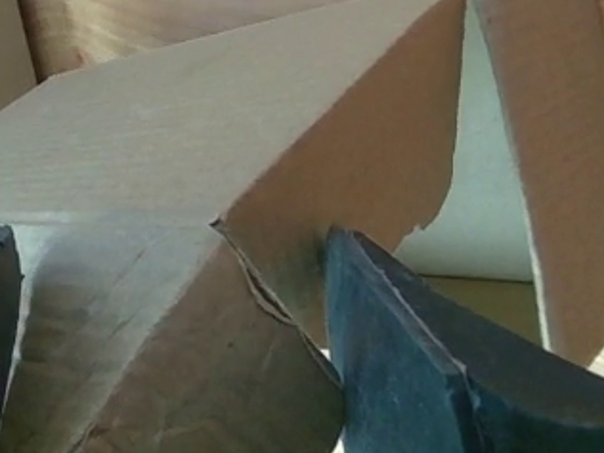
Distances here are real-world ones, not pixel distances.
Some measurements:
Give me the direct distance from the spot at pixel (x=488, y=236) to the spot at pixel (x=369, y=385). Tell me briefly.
Roughly 15.1 centimetres in a straight line.
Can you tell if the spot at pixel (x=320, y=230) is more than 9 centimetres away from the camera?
Yep.
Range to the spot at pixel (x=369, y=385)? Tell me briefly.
The spot at pixel (x=369, y=385) sits about 11.3 centimetres away.
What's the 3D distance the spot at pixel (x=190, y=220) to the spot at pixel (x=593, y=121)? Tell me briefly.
Best guess: 12.1 centimetres.
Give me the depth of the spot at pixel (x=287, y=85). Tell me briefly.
Roughly 17.3 centimetres.
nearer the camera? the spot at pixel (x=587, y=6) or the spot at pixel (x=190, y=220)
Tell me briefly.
It's the spot at pixel (x=190, y=220).
